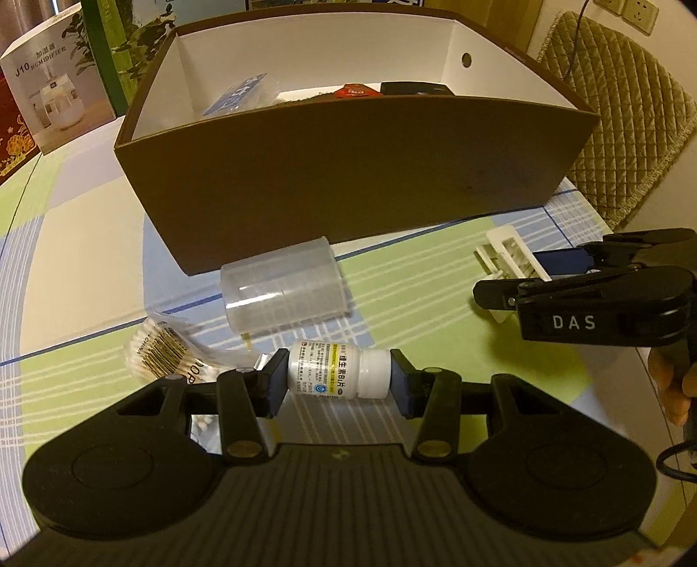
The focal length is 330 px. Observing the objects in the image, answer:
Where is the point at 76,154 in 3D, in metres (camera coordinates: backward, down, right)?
(-0.297, -0.159, -0.343)

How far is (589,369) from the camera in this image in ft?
0.633

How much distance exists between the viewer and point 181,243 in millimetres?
187

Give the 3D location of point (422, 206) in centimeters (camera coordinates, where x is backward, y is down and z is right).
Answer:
(-22.9, -5.1, 6.1)

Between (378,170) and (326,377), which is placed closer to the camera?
(326,377)

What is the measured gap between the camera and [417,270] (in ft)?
0.767

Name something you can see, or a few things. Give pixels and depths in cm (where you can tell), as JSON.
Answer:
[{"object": "checked tablecloth", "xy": [418, 279], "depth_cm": 23.0}, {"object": "clear plastic cup", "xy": [283, 291]}, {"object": "brown cardboard box", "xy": [349, 170], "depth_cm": 17.7}]

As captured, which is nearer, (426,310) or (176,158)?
(176,158)

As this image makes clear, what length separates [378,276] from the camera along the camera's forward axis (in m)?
0.230

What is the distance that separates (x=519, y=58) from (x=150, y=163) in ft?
1.118

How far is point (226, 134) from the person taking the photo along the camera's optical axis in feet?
0.438

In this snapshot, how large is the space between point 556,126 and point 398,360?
0.202 m

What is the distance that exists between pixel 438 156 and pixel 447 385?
0.146 meters

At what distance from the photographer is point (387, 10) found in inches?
11.04

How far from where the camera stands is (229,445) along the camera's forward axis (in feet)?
0.201

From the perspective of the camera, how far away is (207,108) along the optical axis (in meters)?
0.331

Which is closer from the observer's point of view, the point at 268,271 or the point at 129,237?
the point at 268,271

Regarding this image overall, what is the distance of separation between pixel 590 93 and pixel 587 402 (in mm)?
710
